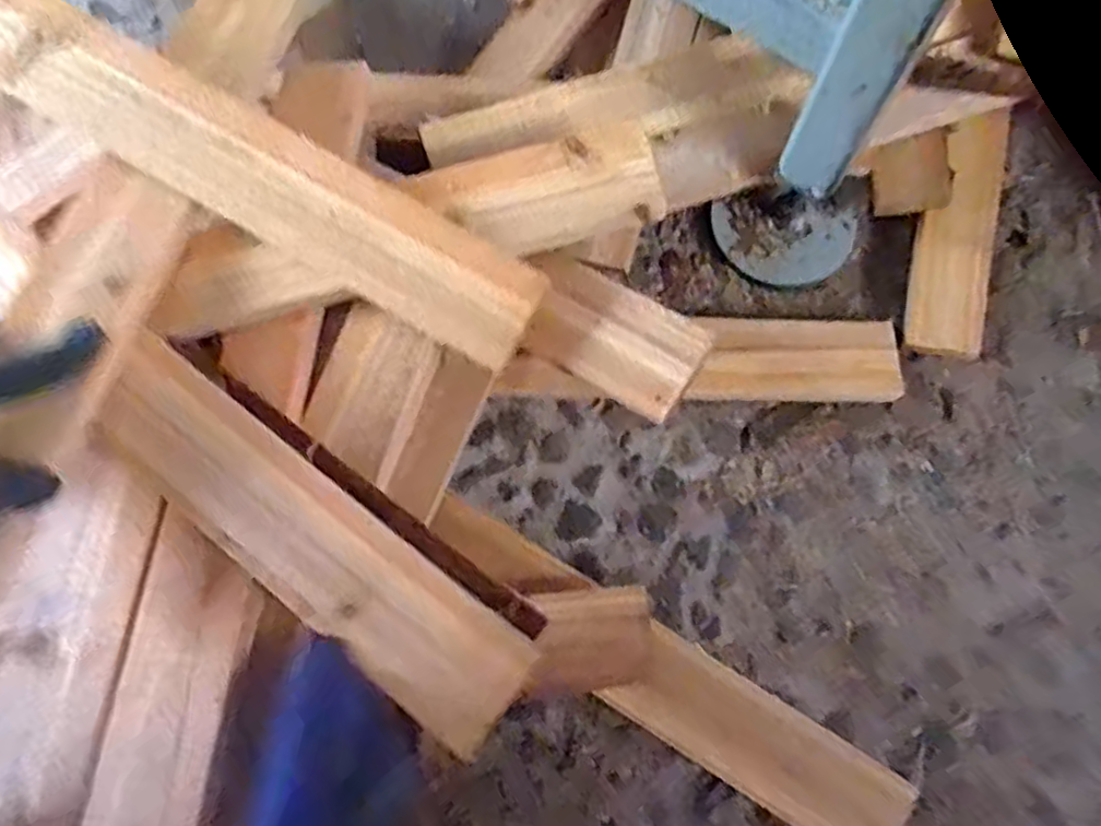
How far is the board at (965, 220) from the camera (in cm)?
56.0
